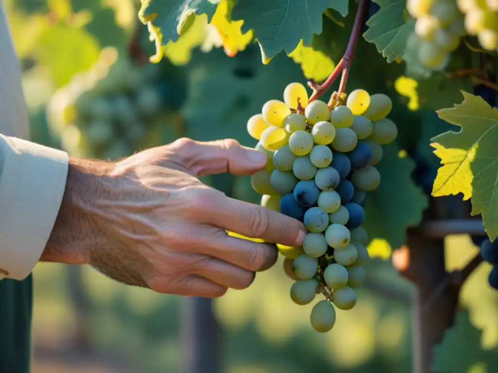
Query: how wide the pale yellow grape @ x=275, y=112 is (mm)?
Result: roughly 20 mm
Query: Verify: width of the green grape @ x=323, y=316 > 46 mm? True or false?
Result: false
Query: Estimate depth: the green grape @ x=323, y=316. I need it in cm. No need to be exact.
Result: That's 75 cm.
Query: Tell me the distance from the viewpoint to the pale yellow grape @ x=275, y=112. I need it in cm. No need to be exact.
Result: That's 77 cm.
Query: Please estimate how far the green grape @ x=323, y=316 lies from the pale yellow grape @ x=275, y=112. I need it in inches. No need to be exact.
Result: Straight line: 6 in.
